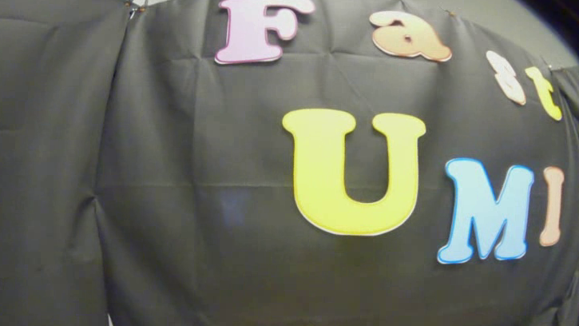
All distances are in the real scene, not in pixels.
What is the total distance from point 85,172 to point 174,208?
31.8cm

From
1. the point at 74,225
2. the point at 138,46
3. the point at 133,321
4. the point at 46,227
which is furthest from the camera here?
the point at 138,46

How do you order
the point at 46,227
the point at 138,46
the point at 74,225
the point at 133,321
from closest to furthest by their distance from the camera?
the point at 46,227 < the point at 74,225 < the point at 133,321 < the point at 138,46

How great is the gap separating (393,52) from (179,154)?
69.1 cm

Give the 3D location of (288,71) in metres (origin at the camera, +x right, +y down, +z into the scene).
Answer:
(0.007, -0.282, 0.651)

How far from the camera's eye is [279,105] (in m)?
0.64

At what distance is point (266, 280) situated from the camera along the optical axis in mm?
571

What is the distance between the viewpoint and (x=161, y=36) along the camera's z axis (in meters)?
0.71

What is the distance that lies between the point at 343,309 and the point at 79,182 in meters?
0.84

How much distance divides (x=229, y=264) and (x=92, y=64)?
2.780ft

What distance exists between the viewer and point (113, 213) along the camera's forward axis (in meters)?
0.61

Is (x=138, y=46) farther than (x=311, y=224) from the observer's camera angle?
Yes

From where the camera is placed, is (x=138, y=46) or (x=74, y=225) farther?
(x=138, y=46)

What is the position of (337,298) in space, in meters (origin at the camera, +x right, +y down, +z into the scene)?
(0.136, 0.378, 0.554)

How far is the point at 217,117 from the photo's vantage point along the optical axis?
0.65 meters

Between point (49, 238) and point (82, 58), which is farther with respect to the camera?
point (82, 58)

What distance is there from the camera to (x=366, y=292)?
0.55 m

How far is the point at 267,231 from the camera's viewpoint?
589 millimetres

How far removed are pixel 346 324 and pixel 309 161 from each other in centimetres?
49.6

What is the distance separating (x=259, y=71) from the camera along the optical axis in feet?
2.15

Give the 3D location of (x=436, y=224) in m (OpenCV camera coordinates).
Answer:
(0.387, 0.152, 0.565)

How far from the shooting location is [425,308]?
1.744ft

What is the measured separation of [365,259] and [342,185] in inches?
8.34
